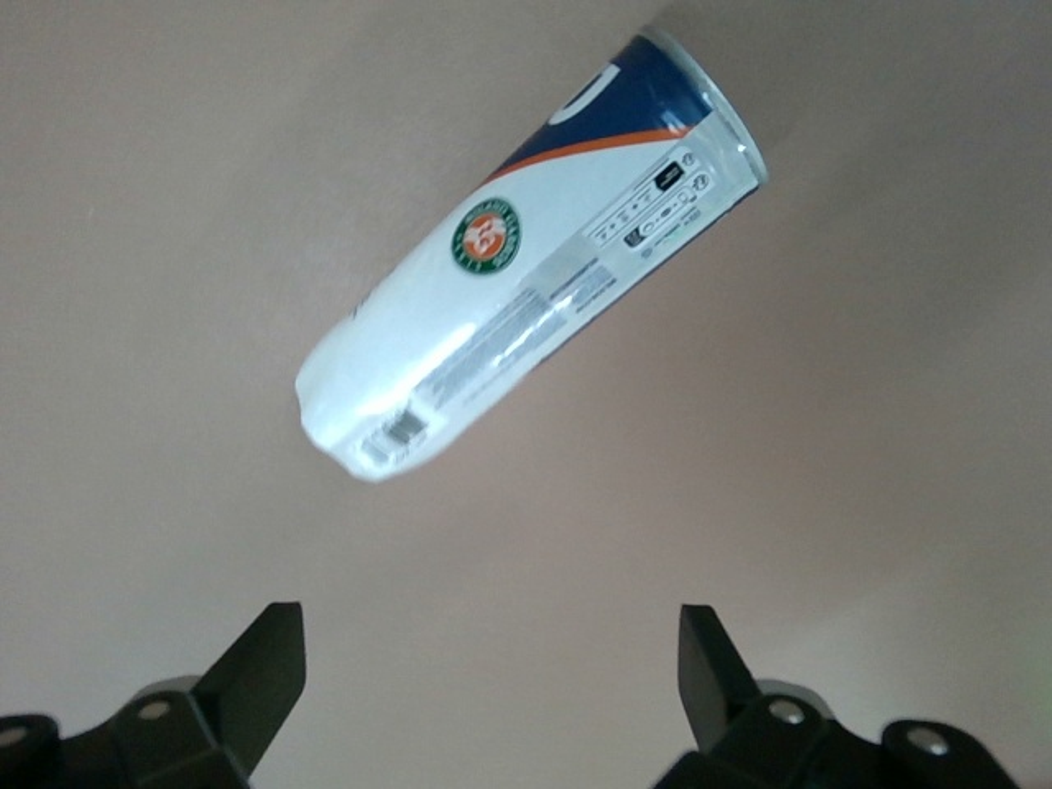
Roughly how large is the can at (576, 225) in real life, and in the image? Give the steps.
True size ≈ 20.6 cm
Opposite edges: (333, 455), (719, 91)
Size in the image = √((719 − 333)² + (455 − 91)²) = 531 px
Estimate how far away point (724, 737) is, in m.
0.10
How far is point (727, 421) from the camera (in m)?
0.34
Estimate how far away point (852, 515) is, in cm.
36.9
